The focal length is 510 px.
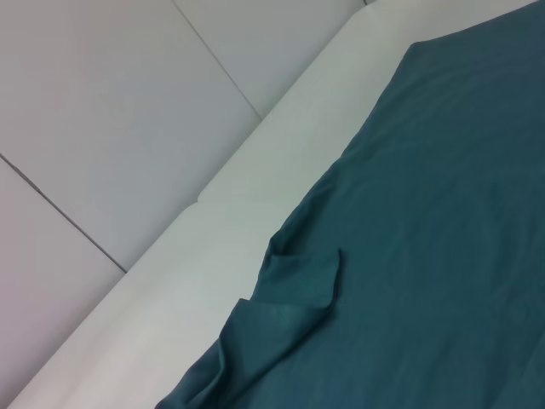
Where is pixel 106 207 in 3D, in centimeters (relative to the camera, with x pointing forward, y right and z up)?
(81.6, -26.8, -0.2)

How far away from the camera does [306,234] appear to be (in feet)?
1.799

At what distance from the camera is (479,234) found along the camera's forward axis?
0.393m

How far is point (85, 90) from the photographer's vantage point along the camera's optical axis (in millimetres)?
793

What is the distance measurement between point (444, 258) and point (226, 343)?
0.660 ft

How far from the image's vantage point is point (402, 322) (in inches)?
14.73

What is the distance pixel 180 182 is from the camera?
889mm

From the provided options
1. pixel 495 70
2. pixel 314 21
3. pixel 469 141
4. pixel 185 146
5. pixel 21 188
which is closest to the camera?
pixel 469 141

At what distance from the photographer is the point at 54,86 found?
2.518 ft

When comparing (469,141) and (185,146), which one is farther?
(185,146)

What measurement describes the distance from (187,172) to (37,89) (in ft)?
0.861

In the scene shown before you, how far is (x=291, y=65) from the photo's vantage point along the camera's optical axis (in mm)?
1024

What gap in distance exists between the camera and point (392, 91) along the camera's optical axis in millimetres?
676

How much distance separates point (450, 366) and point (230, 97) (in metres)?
0.717

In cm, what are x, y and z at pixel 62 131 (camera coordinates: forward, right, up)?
(77.6, -32.0, 11.1)

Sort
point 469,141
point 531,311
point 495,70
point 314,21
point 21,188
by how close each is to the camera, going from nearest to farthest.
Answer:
point 531,311 → point 469,141 → point 495,70 → point 21,188 → point 314,21

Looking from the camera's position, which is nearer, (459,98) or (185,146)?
(459,98)

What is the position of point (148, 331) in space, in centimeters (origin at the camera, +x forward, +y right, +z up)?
(62.2, -15.4, -15.1)

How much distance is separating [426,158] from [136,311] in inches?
16.52

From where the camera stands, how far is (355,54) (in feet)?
2.978

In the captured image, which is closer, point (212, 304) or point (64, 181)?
point (212, 304)

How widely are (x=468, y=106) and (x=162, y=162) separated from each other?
0.511 m

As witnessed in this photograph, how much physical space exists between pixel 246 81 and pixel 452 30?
385mm
